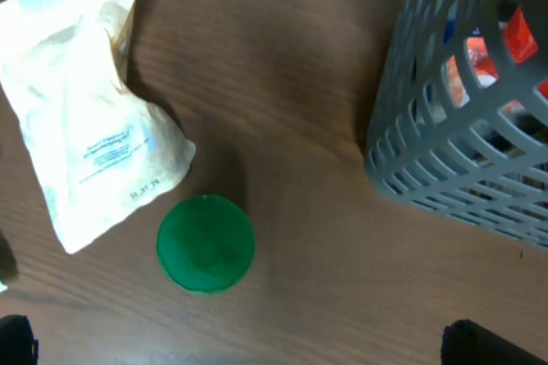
Q1. is the green-lidded jar down or up from the white pouch in the photo? one word answer
A1. down

Q2. Which way along the image's horizontal axis does the green-lidded jar need to go to meet the white pouch? Reply with left or right.
A2. left

Q3. Would the gripper fingertips undershoot the white pouch given a forward move of 530 millimeters? Yes or no?
A3. no

Q4. Would the fingertips end up beyond the green-lidded jar if the gripper moved forward exactly 80 millimeters? Yes or no?
A4. no

